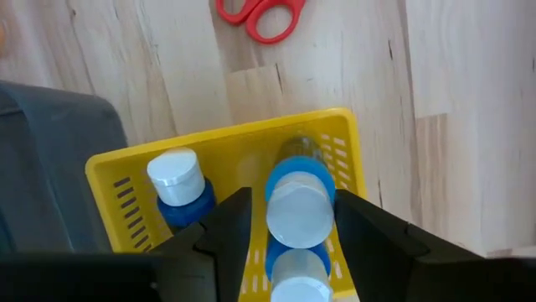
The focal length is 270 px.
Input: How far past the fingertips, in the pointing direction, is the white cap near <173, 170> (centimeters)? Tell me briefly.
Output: 3.7 centimeters.
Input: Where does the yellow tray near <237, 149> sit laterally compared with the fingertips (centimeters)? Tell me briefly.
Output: 3.4 centimeters left, roughly.
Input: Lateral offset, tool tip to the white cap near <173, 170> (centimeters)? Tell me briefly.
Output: 6.1 centimeters left to line up with the white cap near <173, 170>.
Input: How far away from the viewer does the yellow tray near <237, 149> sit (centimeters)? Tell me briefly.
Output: Approximately 20.4 centimeters.
